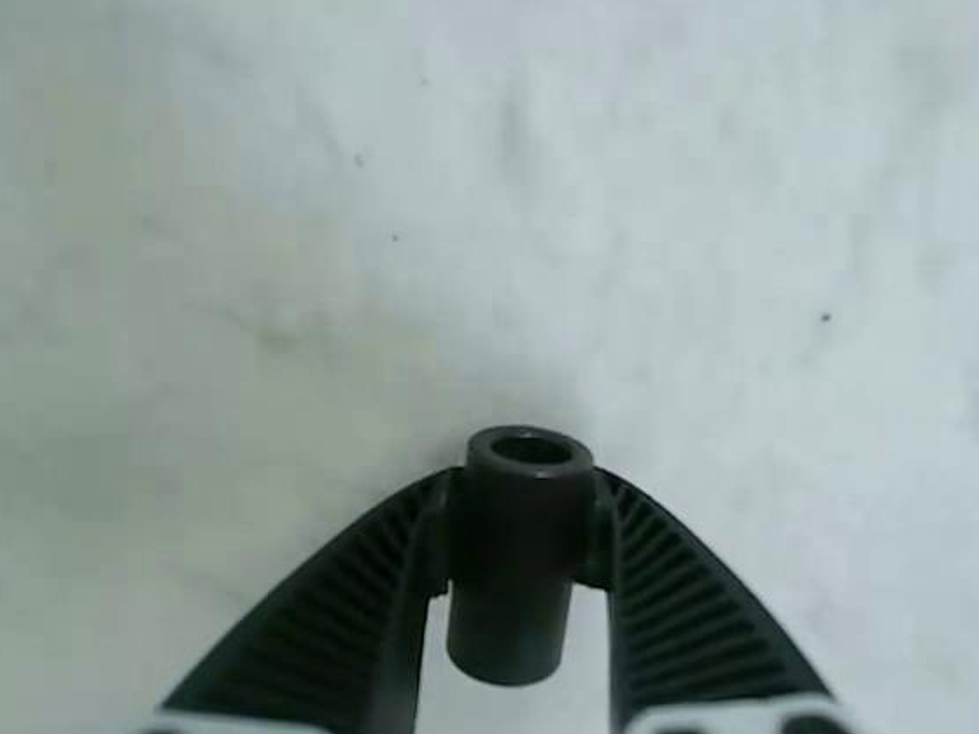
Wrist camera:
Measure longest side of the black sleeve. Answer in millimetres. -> 38 mm
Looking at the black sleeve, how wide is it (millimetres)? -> 18 mm
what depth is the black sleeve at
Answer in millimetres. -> 109 mm
